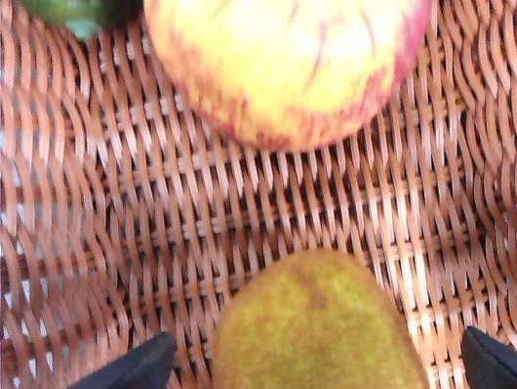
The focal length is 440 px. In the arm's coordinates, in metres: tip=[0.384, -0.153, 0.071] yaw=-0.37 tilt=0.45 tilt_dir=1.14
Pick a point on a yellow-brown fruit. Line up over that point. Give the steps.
Yellow-brown fruit: pixel (322, 363)
Where the gripper would land: (323, 341)
Gap right in the picture ≈ -0.001 m
Gap up in the picture ≈ -0.004 m
Picture right, in the arm's axes = (cos(yaw), sin(yaw)) = (cos(-0.37), sin(-0.37)) = (0.932, -0.362)
Picture up, in the arm's axes = (-sin(yaw), cos(yaw)) = (0.362, 0.932)
Move = gap right × picture right + gap up × picture up = -0.001 × (0.932, -0.362) + (-0.004) × (0.362, 0.932) = (-0.002, -0.003) m
Goal = tip + move = (0.384, -0.153) + (-0.002, -0.003) = (0.382, -0.156) m
Distance to move = √((-0.002)² + (-0.003)²) = 0.004 m
Lined up already (within 0.02 m)? 0.004 < 0.02, so yes
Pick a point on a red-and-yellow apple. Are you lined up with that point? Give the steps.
Red-and-yellow apple: pixel (288, 59)
Where the gripper would land: (323, 341)
Gap right in the picture ≈ -0.009 m
Gap up in the picture ≈ 0.064 m
Picture right, in the arm's axes = (cos(yaw), sin(yaw)) = (cos(-0.37), sin(-0.37)) = (0.932, -0.362)
Picture up, in the arm's axes = (-sin(yaw), cos(yaw)) = (0.362, 0.932)
Move = gap right × picture right + gap up × picture up = -0.009 × (0.932, -0.362) + 0.064 × (0.362, 0.932) = (0.015, 0.063) m
Goal = tip + move = (0.384, -0.153) + (0.015, 0.063) = (0.399, -0.090) m
Distance to move = √(0.015² + 0.063²) = 0.065 m
Lined up (within 0.02 m)? 0.065 ≥ 0.02, so no
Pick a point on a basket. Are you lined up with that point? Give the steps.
Basket: pixel (507, 195)
Where the gripper would land: (323, 341)
Gap right in the picture ≈ 0.061 m
Gap up in the picture ≈ 0.044 m
Picture right, in the arm's axes = (cos(yaw), sin(yaw)) = (cos(-0.37), sin(-0.37)) = (0.932, -0.362)
Picture up, in the arm's axes = (-sin(yaw), cos(yaw)) = (0.362, 0.932)
Move = gap right × picture right + gap up × picture up = 0.061 × (0.932, -0.362) + 0.044 × (0.362, 0.932) = (0.073, 0.019) m
Goal = tip + move = (0.384, -0.153) + (0.073, 0.019) = (0.457, -0.134) m
Distance to move = √(0.073² + 0.019²) = 0.075 m
Lined up (within 0.02 m)? 0.075 ≥ 0.02, so no
